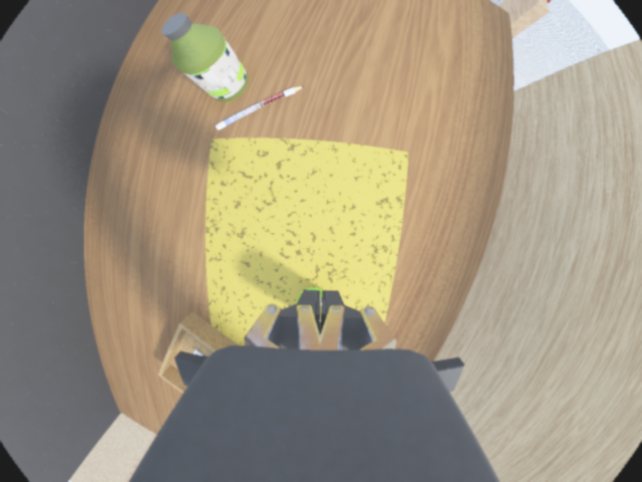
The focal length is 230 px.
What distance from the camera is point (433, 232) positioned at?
33.4 cm

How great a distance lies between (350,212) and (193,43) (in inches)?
11.70

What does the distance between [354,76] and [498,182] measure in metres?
0.295

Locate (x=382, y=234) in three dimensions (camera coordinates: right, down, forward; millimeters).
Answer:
(90, -10, 336)

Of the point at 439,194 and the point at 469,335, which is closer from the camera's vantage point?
the point at 439,194

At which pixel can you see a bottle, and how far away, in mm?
[206, 57], 181 mm

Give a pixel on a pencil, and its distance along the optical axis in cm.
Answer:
[258,106], 29.6 cm

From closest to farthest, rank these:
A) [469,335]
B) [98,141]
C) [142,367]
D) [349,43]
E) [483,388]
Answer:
[349,43] < [98,141] < [142,367] < [483,388] < [469,335]

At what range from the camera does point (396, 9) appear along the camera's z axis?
0.259 metres

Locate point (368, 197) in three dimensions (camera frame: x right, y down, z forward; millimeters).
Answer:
(68, -62, 326)

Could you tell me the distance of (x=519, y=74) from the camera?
98.4 cm

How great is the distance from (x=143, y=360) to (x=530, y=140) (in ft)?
3.973

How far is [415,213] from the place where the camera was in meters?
0.329

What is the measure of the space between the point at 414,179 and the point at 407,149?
0.046 m

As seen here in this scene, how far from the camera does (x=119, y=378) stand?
41.9 centimetres

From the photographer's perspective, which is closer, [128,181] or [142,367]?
[128,181]

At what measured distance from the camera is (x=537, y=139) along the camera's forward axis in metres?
0.432

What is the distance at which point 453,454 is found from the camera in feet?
0.081

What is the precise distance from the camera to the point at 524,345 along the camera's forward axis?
36.5cm
